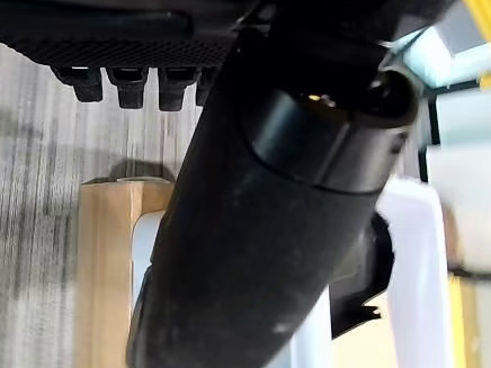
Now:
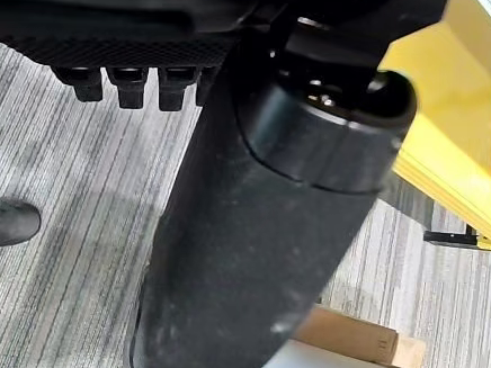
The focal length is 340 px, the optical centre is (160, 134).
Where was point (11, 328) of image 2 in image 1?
out of view
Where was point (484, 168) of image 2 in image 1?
hidden
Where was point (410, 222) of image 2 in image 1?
hidden
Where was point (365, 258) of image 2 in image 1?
hidden
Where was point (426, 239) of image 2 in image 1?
hidden
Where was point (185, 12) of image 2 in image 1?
on the gripper
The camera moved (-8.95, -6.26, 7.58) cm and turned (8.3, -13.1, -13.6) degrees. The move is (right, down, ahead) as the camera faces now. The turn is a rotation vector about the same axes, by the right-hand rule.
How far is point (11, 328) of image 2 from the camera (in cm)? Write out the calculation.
Match in image 1: out of view, so can't triangulate
Estimated depth ≈ 51.1 cm
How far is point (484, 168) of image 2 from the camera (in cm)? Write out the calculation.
Match in image 1: hidden, so can't triangulate
Estimated depth ≈ 67.1 cm
